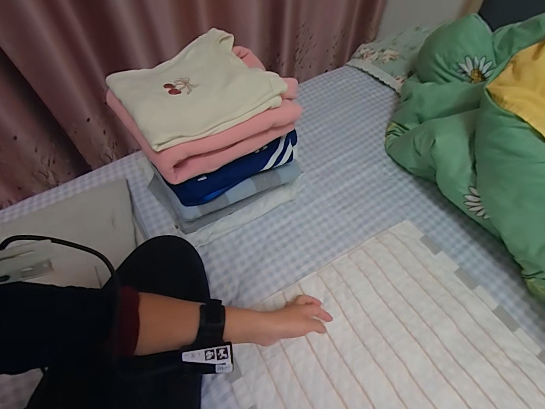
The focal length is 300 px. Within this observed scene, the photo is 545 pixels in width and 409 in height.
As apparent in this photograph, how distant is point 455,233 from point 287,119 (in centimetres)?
45.6

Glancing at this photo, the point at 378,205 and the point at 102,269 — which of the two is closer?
the point at 102,269

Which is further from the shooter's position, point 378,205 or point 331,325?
point 378,205

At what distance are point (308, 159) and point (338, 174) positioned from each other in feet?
0.273

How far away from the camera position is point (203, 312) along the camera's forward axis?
435 millimetres

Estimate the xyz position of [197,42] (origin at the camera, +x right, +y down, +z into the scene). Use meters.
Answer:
(-0.142, -0.308, 0.581)

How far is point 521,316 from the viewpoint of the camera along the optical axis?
0.563 metres

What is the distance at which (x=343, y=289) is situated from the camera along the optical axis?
1.919ft

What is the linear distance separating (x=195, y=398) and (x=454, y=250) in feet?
1.898

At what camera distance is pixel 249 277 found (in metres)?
0.594

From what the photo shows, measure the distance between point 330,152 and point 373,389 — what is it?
1.728 feet

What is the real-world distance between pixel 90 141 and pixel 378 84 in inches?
37.81

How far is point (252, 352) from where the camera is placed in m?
0.520

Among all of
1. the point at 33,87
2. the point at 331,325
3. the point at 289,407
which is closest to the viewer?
the point at 289,407

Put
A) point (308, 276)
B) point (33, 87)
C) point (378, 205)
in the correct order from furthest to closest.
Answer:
point (33, 87) → point (378, 205) → point (308, 276)

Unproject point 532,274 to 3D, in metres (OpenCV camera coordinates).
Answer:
(0.458, 0.124, 0.537)

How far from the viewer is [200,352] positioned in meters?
0.397

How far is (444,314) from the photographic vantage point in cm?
56.4

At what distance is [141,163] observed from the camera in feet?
2.376

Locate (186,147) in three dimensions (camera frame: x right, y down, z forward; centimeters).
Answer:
(-12.8, -8.4, 45.2)

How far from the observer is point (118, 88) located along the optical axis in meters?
0.502

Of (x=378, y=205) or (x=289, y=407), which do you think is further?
(x=378, y=205)

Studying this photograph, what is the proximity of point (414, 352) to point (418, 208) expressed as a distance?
319 mm
